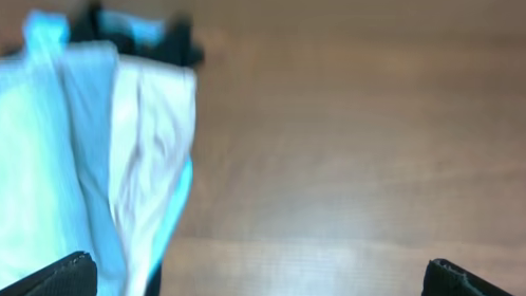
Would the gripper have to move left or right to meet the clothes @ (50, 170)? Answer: left
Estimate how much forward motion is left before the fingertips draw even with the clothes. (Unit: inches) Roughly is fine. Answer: around 11 inches
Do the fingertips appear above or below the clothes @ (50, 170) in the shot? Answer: below
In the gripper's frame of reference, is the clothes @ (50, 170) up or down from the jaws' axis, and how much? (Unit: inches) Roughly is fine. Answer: down 5 inches
